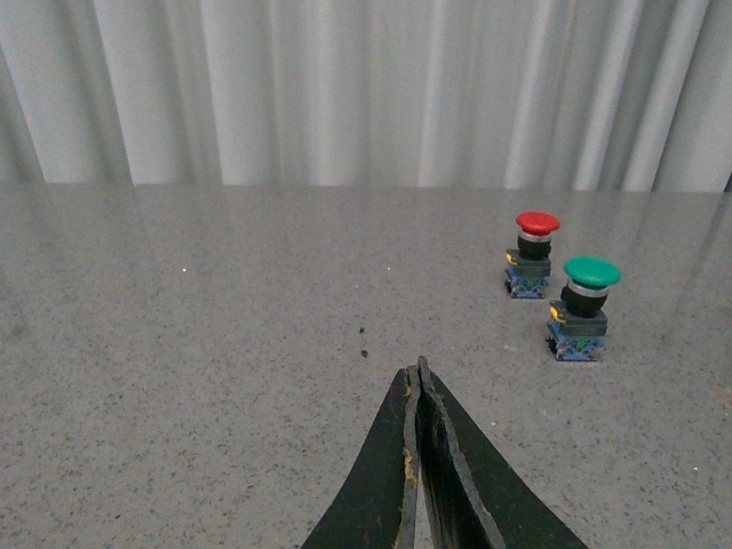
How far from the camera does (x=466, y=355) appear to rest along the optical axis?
0.356 m

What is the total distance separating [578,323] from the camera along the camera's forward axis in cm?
33.2

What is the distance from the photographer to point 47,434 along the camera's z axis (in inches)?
11.21

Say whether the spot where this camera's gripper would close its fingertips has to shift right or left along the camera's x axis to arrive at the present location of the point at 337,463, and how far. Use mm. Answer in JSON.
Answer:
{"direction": "left", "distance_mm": 25}

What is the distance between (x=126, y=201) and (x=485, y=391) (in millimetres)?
602

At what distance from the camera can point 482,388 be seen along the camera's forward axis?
323mm

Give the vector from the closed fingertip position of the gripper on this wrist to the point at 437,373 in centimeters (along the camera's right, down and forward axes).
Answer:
(4.4, 4.7, 23.6)

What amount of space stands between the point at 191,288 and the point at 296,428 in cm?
22.1

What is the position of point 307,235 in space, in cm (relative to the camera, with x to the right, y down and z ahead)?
(-7.2, -5.7, 56.3)

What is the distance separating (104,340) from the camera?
14.66 inches

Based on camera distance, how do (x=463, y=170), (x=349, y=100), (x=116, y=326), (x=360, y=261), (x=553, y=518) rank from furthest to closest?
(x=463, y=170) > (x=349, y=100) > (x=360, y=261) > (x=116, y=326) > (x=553, y=518)

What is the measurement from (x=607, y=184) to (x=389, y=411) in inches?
30.62

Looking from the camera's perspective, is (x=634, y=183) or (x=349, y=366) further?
(x=634, y=183)

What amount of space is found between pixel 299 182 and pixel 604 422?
0.591 meters

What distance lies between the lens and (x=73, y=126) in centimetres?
71.4

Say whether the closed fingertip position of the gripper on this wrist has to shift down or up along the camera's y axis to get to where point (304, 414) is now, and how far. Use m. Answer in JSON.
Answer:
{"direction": "down", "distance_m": 0.066}

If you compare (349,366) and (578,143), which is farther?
(578,143)

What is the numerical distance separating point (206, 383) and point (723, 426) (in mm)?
348

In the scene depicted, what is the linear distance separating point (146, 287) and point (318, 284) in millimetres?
170

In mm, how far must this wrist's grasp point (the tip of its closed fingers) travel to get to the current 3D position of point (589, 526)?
198

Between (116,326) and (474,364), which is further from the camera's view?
(116,326)

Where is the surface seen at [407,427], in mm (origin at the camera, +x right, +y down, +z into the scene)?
(7, 25, 78)

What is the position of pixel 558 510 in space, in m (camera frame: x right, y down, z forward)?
(0.102, 0.122, 0.240)

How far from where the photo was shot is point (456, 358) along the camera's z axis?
35.3 centimetres

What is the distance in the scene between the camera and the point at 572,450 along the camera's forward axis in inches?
10.85

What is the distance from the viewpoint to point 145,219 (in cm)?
61.5

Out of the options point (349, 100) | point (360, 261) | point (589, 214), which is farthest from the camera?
point (349, 100)
